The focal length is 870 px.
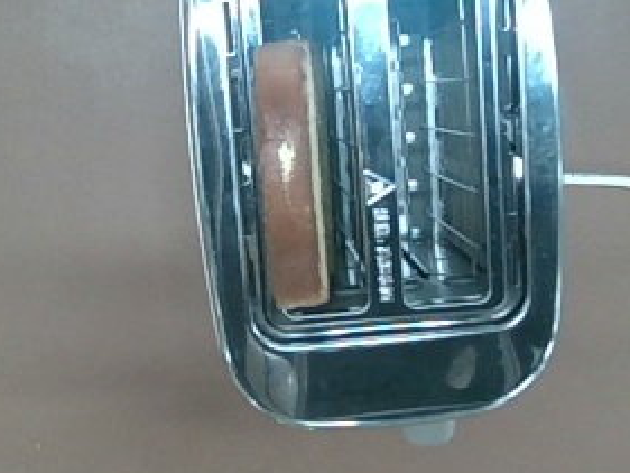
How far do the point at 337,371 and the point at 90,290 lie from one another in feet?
0.768

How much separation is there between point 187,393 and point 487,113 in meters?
0.294

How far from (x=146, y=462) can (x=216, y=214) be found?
0.270m

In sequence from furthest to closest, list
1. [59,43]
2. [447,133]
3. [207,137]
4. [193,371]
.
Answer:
1. [193,371]
2. [59,43]
3. [447,133]
4. [207,137]

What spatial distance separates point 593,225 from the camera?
565mm

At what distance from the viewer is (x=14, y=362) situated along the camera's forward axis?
0.557 m

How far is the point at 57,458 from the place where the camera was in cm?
56.9

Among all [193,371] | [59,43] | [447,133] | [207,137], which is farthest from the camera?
[193,371]

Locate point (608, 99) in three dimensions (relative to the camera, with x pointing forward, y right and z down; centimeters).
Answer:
(55.3, 18.1, -8.5)

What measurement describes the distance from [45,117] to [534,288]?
0.319 m

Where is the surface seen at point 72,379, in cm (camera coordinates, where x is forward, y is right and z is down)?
(56.1, -16.0, 9.5)

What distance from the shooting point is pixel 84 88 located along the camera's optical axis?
53.1 centimetres

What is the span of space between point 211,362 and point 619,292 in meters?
0.267

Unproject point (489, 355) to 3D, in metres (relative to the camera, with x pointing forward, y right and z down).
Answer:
(0.381, 0.074, 0.051)

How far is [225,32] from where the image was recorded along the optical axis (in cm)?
35.5

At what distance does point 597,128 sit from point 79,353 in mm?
359

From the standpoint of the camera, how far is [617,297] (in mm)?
574

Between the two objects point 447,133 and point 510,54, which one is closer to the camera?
point 510,54

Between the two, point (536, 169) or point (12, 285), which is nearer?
point (536, 169)

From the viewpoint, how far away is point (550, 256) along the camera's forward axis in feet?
1.245

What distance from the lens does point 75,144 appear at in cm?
53.6

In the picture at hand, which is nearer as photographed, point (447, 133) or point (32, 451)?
point (447, 133)

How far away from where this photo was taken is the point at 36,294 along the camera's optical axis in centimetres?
55.0
